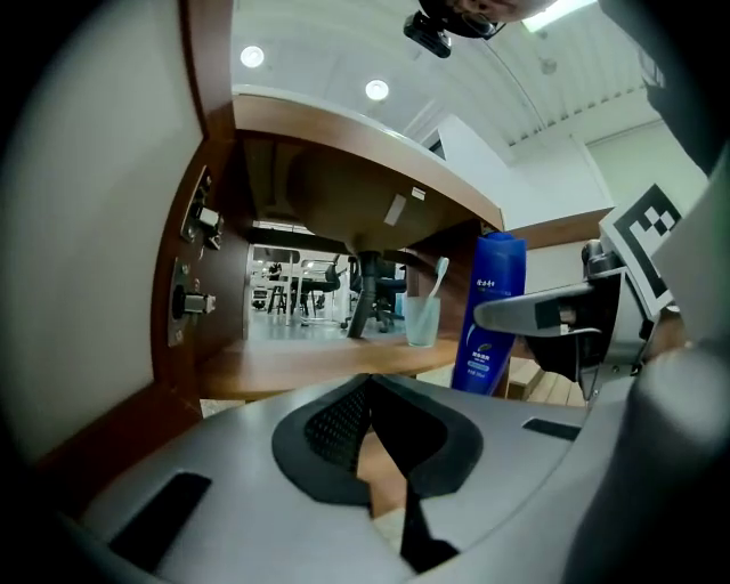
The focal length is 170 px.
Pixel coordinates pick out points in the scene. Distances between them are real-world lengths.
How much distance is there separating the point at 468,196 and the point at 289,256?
1.698m

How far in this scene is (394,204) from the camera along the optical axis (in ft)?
1.002

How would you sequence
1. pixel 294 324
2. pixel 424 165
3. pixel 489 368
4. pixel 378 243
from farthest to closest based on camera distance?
pixel 294 324 > pixel 378 243 > pixel 424 165 > pixel 489 368

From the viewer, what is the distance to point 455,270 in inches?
18.88

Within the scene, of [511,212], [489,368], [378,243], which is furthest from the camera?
[511,212]

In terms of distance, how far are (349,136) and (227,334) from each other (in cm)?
36.4

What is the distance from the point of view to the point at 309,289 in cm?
163.5

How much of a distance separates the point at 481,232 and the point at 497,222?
0.221ft

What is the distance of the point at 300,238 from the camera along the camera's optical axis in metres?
0.473

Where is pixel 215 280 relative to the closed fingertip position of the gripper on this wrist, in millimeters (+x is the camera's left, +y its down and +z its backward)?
(219, -67, -85)

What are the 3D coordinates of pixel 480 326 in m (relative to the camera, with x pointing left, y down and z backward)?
(-0.105, 0.034, -0.140)

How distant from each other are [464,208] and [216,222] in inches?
14.04

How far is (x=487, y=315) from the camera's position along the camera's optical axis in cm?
13.1

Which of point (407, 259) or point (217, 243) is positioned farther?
point (407, 259)

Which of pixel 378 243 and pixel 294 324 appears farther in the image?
pixel 294 324

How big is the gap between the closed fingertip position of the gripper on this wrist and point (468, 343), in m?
0.107

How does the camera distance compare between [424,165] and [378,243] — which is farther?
[378,243]

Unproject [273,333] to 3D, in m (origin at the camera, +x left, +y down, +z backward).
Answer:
(0.629, 0.295, -1.065)

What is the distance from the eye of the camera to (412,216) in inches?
13.31

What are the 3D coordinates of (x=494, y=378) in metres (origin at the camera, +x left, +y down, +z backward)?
(-0.131, 0.090, -0.141)

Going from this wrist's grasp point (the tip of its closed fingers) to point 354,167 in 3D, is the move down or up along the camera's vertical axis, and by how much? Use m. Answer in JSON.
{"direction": "up", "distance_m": 0.245}

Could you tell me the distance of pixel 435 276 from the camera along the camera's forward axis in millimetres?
554

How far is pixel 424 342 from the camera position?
34.4 centimetres

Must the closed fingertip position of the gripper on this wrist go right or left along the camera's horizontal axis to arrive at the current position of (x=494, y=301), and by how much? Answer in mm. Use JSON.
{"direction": "right", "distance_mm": 100}

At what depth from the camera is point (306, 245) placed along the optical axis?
1.604 ft

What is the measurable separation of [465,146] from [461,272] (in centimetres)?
375.0

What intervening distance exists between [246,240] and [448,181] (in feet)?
1.481
